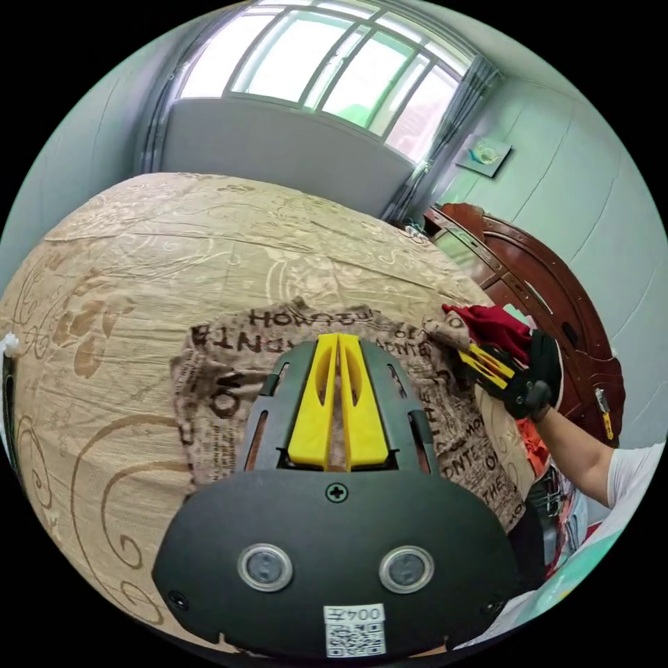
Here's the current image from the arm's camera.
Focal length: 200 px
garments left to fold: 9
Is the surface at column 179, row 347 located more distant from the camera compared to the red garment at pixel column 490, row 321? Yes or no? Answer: no
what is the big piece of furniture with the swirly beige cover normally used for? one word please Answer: sleeping
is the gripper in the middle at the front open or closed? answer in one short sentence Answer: the gripper in the middle looks closed, with its tips together.
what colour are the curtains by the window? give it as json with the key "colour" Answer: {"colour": "grey"}
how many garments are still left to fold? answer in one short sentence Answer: there are 9 garments left to fold.
